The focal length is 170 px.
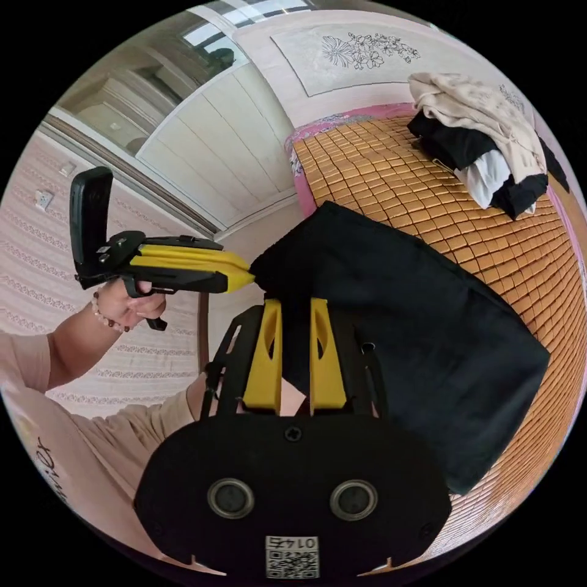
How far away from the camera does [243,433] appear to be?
0.139 ft

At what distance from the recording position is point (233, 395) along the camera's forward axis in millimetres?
59

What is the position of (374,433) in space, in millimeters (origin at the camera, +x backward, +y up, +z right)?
(-41, -43, 26)

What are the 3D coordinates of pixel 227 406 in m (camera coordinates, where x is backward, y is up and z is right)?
(-0.055, -0.041, -0.025)

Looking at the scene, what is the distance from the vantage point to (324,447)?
39mm

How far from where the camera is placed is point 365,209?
0.242 meters

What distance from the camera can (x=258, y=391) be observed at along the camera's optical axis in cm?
6.2

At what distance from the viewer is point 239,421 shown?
46mm

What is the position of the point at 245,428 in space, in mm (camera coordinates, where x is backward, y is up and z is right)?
(-44, -41, -16)

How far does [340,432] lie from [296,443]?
1.4 cm

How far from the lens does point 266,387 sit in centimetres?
6.4

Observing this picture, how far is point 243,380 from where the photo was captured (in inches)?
2.57

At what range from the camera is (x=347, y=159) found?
28.6 centimetres
